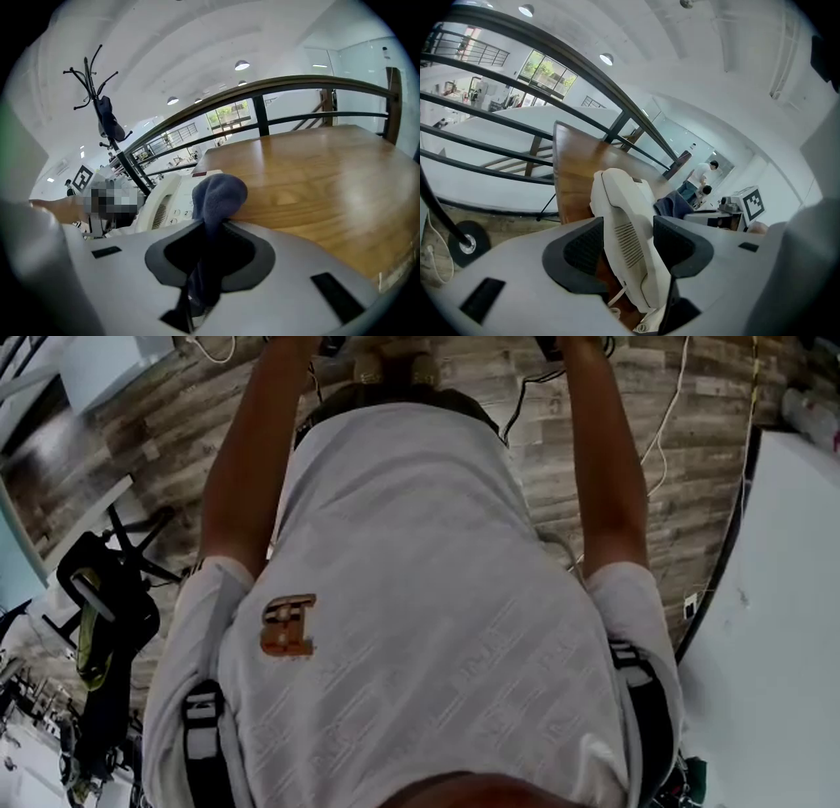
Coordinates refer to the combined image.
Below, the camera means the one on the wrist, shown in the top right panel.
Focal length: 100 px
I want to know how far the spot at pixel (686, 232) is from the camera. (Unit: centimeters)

It's 6.9 cm away.

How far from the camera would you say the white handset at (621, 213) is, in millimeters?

It's 135 mm away.

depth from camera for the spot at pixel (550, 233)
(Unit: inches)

The camera is 2.5 in from the spot at pixel (550, 233).

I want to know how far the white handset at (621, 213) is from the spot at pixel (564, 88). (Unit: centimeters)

About 741.6 cm apart.

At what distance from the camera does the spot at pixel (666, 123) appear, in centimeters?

About 485.2 cm.

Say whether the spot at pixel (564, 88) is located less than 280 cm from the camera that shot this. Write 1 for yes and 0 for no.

0

